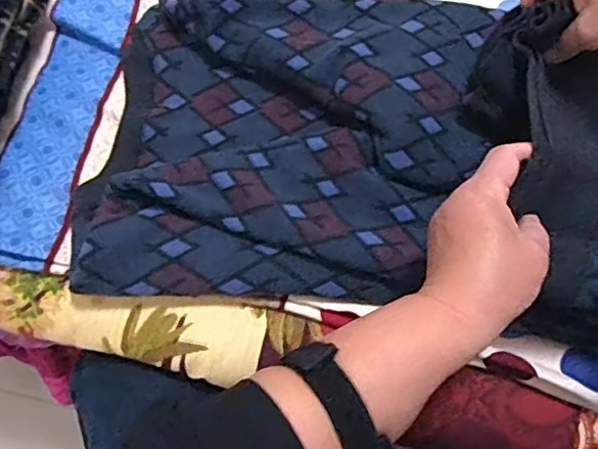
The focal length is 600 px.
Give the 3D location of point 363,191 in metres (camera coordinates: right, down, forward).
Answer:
(0.050, -0.026, 0.473)

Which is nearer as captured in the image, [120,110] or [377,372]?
[377,372]

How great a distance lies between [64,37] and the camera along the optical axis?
0.571 meters

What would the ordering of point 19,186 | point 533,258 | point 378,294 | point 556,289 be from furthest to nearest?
point 19,186 > point 378,294 > point 556,289 > point 533,258

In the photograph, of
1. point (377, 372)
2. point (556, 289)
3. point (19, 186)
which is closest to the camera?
point (377, 372)

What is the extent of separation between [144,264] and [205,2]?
23.0 cm

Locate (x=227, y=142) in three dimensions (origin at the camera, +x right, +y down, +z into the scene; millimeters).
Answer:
(-62, -71, 519)

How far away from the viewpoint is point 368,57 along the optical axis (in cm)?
48.6

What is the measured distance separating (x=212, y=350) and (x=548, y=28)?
350 mm

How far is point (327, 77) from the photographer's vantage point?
0.491m

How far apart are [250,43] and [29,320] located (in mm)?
303

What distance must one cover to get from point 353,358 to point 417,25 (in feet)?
1.011

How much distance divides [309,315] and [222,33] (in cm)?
25.4

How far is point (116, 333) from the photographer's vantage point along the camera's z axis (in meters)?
0.496

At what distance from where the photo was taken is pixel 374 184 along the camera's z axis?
47.2cm

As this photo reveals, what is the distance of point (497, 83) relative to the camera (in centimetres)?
45.0

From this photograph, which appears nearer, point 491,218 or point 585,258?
point 491,218

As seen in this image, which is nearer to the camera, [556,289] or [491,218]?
[491,218]

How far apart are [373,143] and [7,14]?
32.4 cm

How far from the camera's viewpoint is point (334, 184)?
0.474 m

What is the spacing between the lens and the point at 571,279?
1.305 feet

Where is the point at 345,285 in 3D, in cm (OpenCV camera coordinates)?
(3.5, 4.6, 46.0)

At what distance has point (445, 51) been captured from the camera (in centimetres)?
49.6
